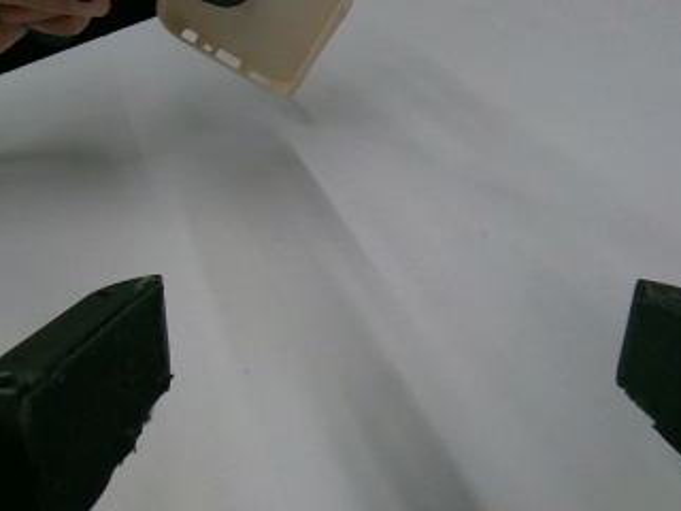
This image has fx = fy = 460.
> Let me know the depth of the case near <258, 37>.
Approximately 22.8 cm.
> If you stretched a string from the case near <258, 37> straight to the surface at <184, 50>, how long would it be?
Close to 21.8 cm.
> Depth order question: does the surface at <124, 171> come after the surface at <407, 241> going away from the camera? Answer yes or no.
yes
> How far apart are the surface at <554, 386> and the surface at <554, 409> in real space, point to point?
Best guess: 0.9 cm.
